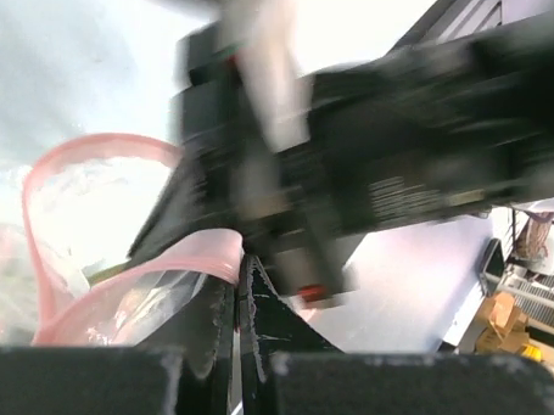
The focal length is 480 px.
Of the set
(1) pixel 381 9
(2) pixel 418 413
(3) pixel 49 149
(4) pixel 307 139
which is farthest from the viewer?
(1) pixel 381 9

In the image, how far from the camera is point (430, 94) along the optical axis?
0.136m

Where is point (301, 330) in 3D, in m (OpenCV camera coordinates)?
(0.004, 0.023, 0.089)

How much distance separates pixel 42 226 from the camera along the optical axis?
0.869 feet

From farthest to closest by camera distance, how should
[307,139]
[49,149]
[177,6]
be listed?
1. [177,6]
2. [49,149]
3. [307,139]

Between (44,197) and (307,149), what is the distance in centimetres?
19.2

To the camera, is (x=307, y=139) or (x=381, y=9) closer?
(x=307, y=139)

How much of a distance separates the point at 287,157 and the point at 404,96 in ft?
0.122

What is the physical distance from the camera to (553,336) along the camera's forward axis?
4.124 meters

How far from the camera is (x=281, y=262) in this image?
155 millimetres

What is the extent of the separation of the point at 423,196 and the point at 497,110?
0.031 m

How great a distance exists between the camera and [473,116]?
13.4cm

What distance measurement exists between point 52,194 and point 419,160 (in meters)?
0.214

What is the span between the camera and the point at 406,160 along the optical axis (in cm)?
13.9

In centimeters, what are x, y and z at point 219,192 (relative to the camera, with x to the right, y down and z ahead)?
(-1.8, -0.4, 14.5)

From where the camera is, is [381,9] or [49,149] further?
[381,9]

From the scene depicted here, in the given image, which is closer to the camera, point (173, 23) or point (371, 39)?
point (173, 23)

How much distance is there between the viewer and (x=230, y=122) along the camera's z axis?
128 millimetres

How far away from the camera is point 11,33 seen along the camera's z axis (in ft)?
0.757

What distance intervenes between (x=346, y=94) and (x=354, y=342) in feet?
1.648

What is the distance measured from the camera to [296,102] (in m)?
0.128

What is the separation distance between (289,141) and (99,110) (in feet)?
0.605

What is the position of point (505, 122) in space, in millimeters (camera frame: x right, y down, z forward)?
(62, -23, 133)
